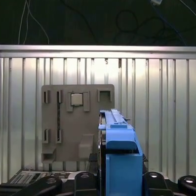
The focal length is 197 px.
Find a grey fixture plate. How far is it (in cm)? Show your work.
Location: (77, 130)
Endpoints: (77, 85), (77, 161)
Size in the image = 161 - 85 = 76 px
Actual size: about 21.7 cm
Depth = focal length * actual size / size in the image = 197 * 21.7 / 76 = 56.2 cm
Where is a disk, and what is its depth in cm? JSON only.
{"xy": [119, 156], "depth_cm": 11.3}
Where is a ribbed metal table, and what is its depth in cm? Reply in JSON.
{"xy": [193, 115], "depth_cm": 57.6}
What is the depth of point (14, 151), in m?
0.56
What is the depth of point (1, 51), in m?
0.57
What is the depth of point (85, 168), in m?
0.56
